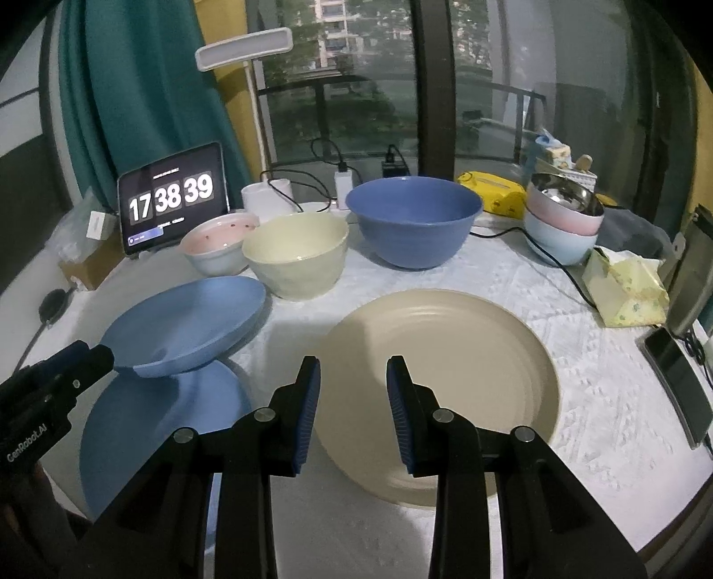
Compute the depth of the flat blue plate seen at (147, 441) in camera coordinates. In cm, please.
16.3 cm
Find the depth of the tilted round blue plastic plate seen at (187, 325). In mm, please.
278 mm
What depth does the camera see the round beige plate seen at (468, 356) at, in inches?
8.6 in
